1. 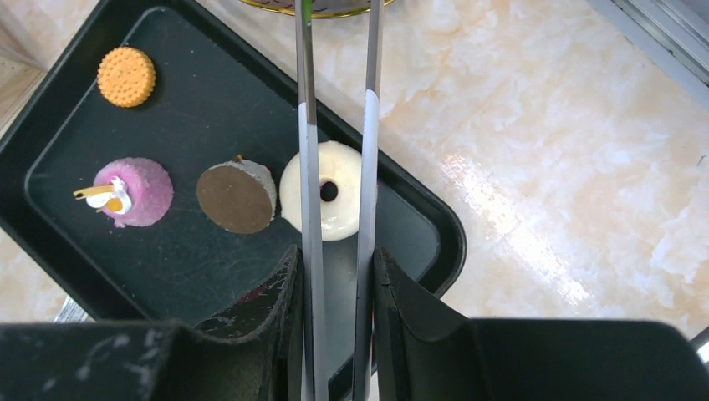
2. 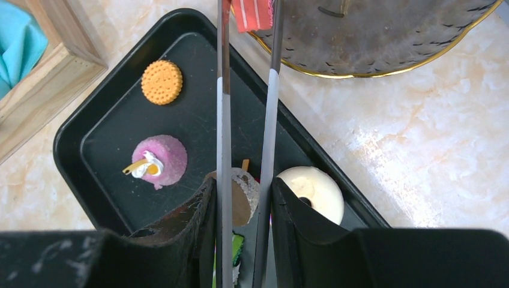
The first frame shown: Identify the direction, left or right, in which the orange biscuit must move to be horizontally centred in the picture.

right

